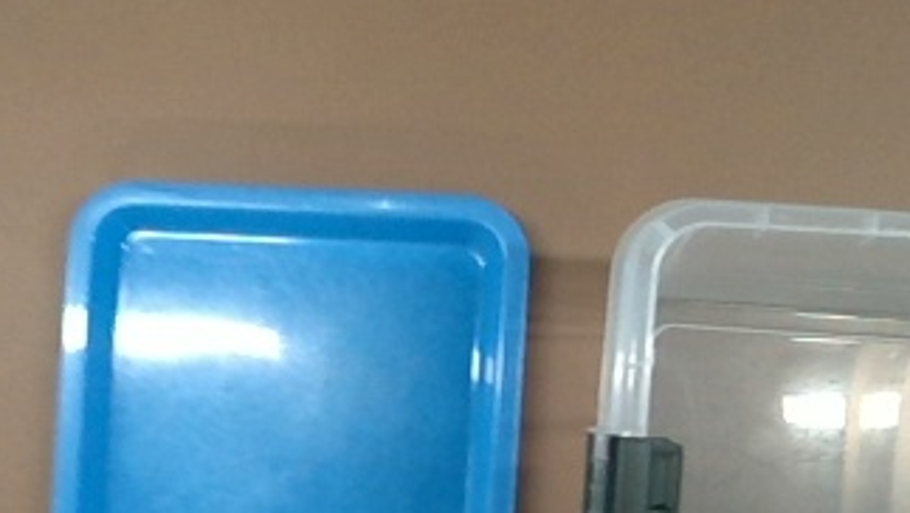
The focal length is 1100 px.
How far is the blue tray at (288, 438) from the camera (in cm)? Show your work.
Actual size ≈ 26.3 cm
Edges: (58, 468), (511, 494)
Size in pixels = √((511 - 58)² + (494 - 468)²) = 454 px
Distance = focal length · actual size / size in pixels = 1100 · 26.3 / 454 = 63.7 cm
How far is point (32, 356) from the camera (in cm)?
66.0
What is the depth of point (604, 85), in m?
0.62
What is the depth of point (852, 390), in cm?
61.4
